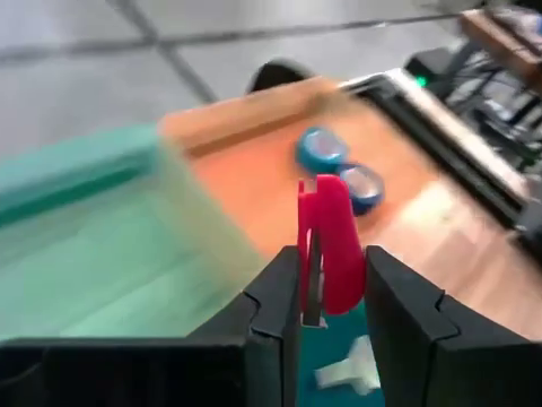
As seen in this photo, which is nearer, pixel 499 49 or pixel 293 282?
pixel 293 282

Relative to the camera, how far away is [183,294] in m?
0.298

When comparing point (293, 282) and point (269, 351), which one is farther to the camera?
point (293, 282)

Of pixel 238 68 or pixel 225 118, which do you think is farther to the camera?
pixel 238 68

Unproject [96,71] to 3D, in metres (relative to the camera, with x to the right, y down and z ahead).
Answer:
(-0.750, -0.568, 1.631)

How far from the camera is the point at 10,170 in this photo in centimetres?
26.0

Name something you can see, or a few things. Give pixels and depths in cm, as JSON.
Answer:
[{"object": "small red staple remover", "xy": [328, 244], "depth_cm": 9.8}, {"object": "orange tray", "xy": [271, 147], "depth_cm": 44.0}]

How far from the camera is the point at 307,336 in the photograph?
1.021 feet

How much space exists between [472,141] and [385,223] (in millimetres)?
321

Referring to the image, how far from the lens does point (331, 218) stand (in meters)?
0.098

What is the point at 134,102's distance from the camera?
1601 millimetres

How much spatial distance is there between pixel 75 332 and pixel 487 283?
1.442ft

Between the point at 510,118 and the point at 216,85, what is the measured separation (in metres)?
2.031

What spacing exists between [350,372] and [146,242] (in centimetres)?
19.4

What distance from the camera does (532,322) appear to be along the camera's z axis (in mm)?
417

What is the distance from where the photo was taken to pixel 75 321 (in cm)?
26.0

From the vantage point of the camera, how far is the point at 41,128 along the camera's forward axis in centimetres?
136.1

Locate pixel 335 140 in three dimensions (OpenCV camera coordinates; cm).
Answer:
(8.1, -7.8, 45.1)
